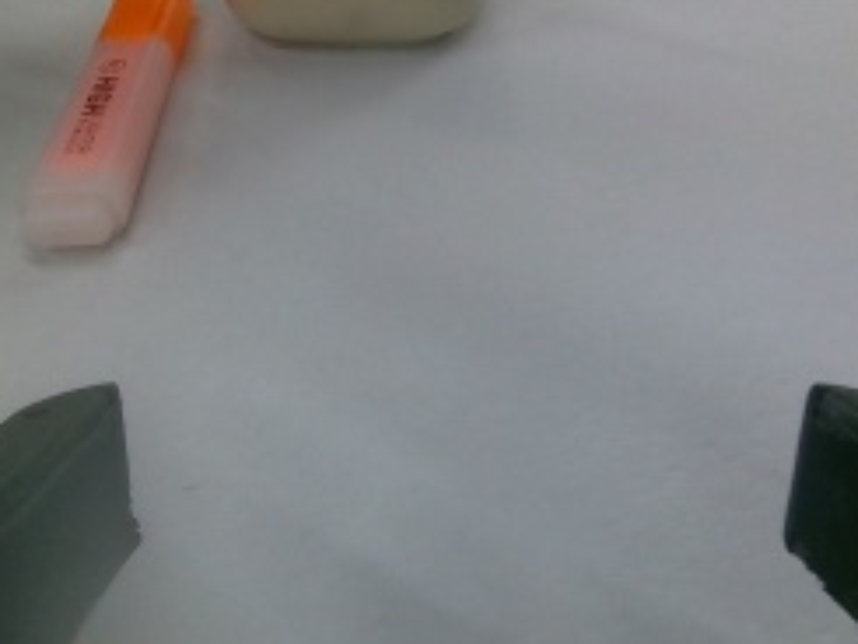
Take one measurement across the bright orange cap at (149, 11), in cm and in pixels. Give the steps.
Physical size ≈ 2.4 cm
Opposite edges: (114, 3), (192, 22)
Apparent size = √((192 − 114)² + (22 − 3)²) = 80 px
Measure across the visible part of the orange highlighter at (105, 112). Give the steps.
Physical size ≈ 2.3 cm
Opposite edges: (71, 101), (154, 128)
Apparent size = √((154 − 71)² + (128 − 101)²) = 87 px
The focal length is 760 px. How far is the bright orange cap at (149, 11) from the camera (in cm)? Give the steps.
Distance = focal length × physical size / apparent size = 760 × 2.4 / 80 = 22.8 cm
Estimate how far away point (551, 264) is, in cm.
17.4
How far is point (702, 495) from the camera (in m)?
0.136
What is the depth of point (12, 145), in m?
0.216
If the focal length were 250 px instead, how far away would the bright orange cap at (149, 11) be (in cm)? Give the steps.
Distance = focal length × physical size / apparent size = 250 × 2.4 / 80 = 7.5 cm
